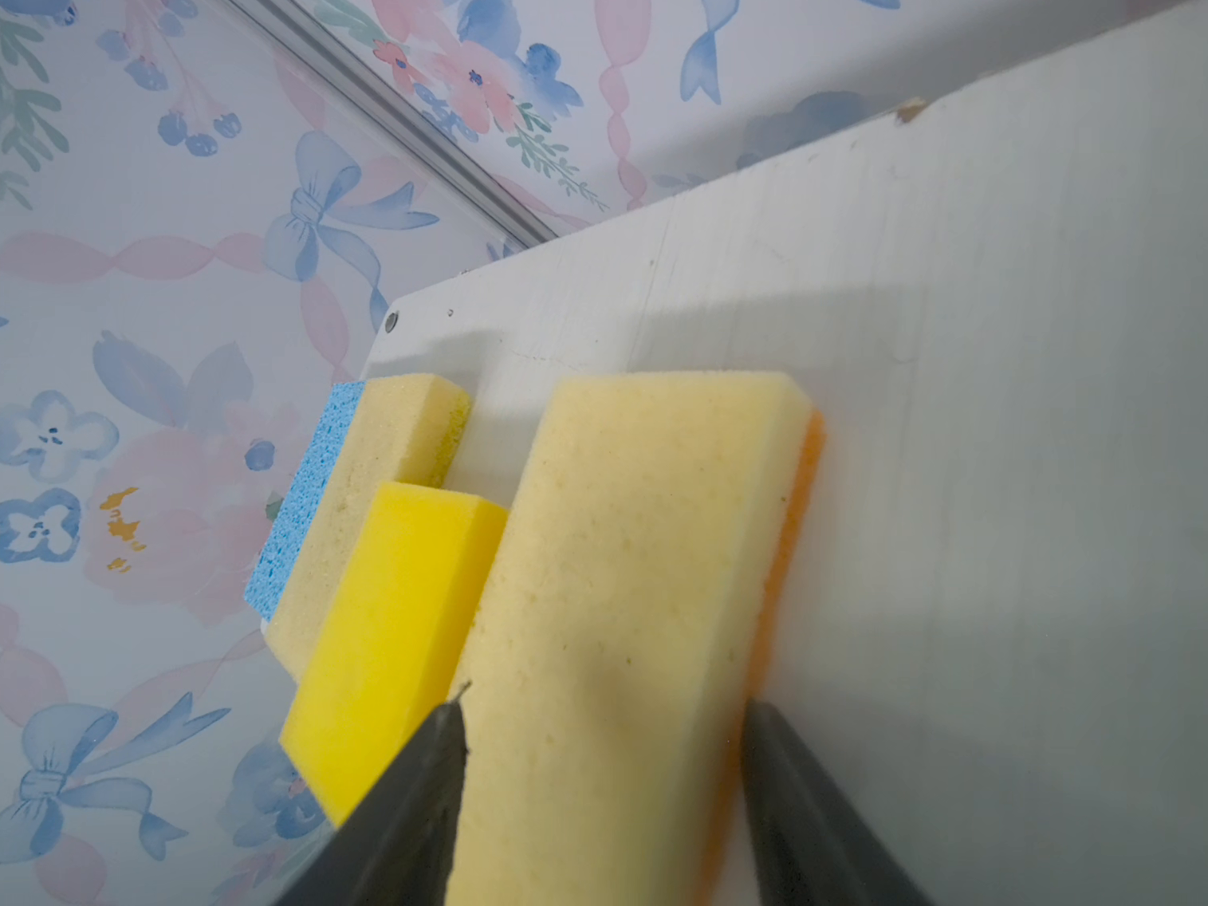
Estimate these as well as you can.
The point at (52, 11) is 0.243 meters above the shelf.
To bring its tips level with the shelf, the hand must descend 0.025 meters.
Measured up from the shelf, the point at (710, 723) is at 0.015 meters.
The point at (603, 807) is 0.020 meters above the shelf.
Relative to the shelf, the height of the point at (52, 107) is 0.218 meters.
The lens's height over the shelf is 0.104 meters.
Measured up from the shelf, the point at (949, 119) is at 0.000 meters.
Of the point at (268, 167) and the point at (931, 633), the point at (268, 167) is higher.
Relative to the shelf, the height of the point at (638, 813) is 0.020 meters.
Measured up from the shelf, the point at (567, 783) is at 0.021 meters.
